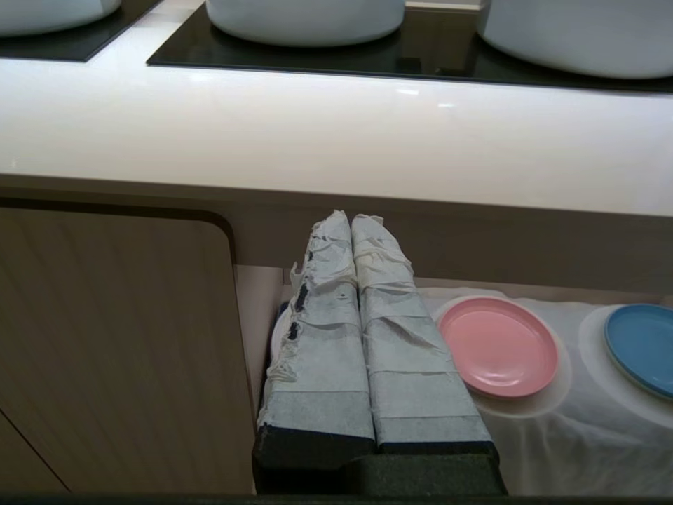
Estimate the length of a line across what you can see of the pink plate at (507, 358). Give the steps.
Real size ≈ 19.3 cm
Endpoints: (480, 297), (524, 396)
Size in the image = √((524 - 480)² + (396 - 297)²) = 108 px
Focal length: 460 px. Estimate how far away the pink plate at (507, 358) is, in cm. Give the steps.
Distance = focal length · real size / size in the image = 460 · 19.3 / 108 = 82.2 cm
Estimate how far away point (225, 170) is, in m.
0.430
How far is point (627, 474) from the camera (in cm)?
74.6
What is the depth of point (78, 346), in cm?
58.8
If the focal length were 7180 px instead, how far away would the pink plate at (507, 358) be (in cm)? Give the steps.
Distance = focal length · real size / size in the image = 7180 · 19.3 / 108 = 1283.1 cm
